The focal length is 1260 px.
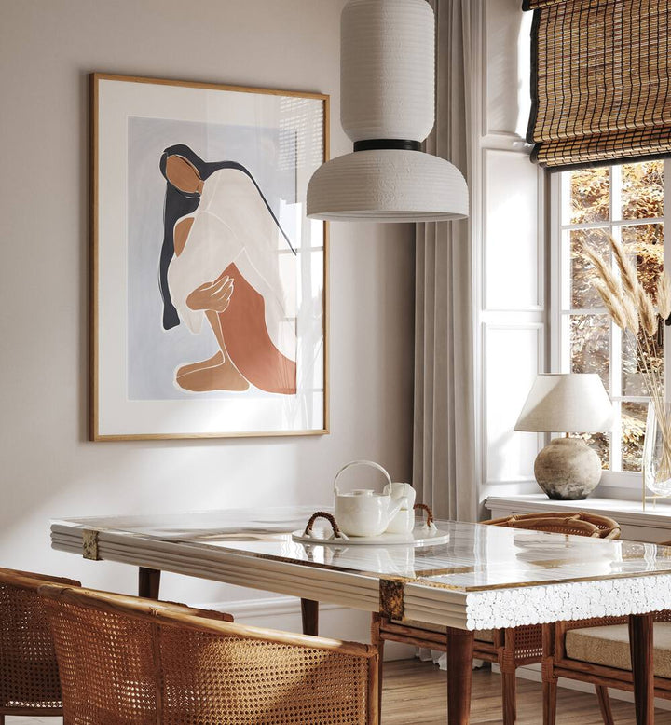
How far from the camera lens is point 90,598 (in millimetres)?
2596

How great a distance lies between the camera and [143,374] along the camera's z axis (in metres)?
4.92

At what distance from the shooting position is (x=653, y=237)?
5066 millimetres

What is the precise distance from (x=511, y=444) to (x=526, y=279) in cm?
72

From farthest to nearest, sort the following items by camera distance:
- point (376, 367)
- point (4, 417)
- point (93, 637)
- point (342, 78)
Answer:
point (376, 367), point (4, 417), point (342, 78), point (93, 637)

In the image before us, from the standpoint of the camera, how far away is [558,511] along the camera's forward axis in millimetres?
4867

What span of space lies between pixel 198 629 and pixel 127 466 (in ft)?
8.16

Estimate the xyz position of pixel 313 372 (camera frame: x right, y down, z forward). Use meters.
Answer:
(-0.09, 0.04, 5.31)

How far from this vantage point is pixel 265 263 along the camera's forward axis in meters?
5.17

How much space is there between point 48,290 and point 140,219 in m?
0.46

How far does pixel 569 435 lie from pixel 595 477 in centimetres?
36

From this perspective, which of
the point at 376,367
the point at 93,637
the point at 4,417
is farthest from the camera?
the point at 376,367

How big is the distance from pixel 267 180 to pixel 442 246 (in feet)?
2.64

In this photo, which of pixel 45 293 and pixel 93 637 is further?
pixel 45 293

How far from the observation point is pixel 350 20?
315cm

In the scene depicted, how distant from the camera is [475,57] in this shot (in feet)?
17.3

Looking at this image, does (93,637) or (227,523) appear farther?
(227,523)

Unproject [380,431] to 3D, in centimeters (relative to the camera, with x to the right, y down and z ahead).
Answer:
(20, 30, 552)

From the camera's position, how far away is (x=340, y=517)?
314cm

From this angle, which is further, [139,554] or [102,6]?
[102,6]

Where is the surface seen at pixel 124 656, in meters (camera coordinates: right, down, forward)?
(-0.44, 0.61, 2.60)

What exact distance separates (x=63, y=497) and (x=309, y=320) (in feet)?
4.14

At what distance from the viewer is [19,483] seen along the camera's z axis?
4703mm
